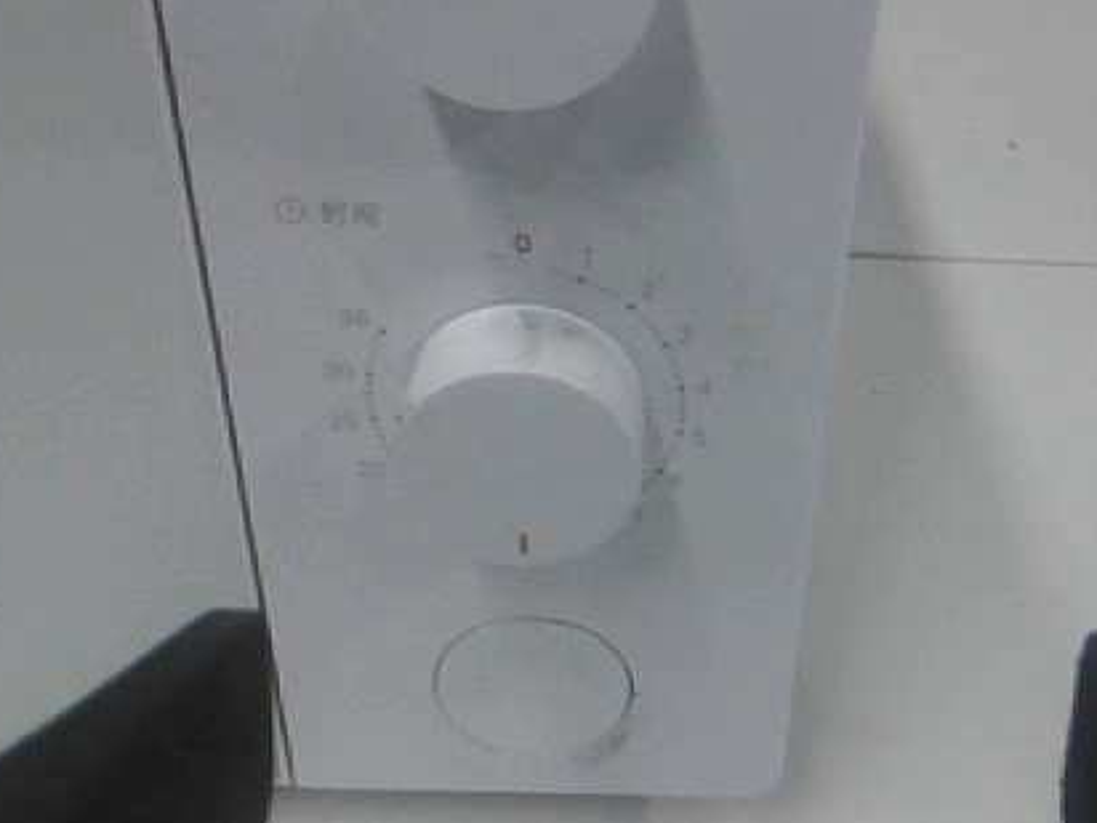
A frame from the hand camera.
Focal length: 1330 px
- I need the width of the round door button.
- About 35 mm across.
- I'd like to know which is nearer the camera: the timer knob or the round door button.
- I'd say the timer knob.
